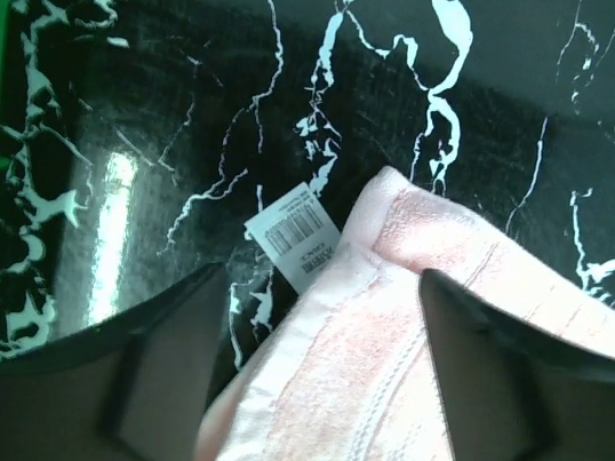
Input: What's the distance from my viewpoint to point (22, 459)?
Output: 5.3 cm
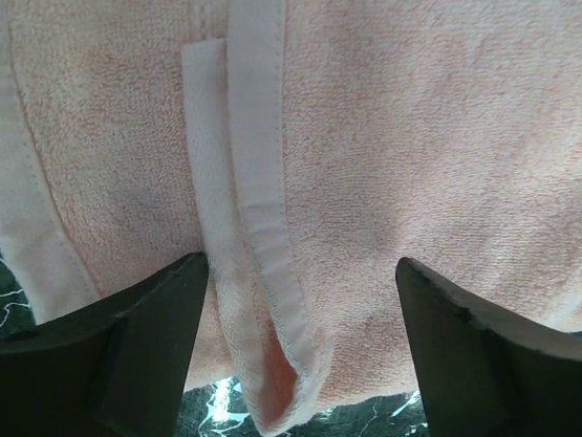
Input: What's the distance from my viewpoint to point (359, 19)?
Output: 11.6 cm
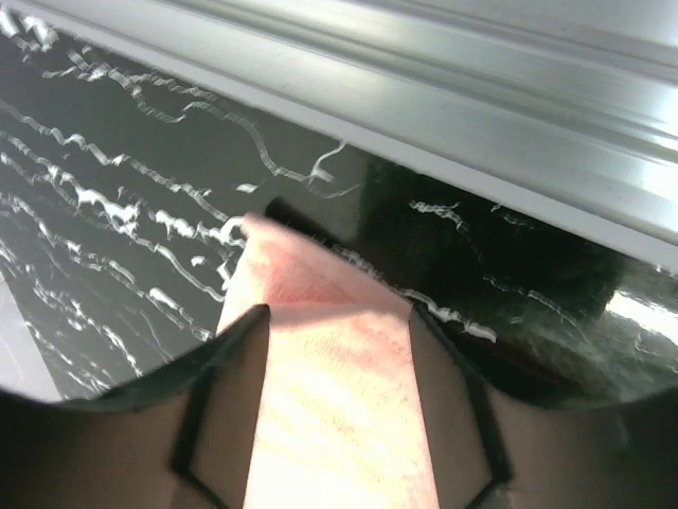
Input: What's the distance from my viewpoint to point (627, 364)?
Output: 12.4 cm
